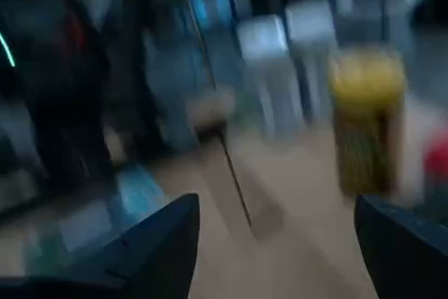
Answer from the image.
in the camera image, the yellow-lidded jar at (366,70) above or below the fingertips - above
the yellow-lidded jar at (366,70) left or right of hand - right
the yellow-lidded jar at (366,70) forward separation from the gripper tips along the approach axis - 0.14 metres
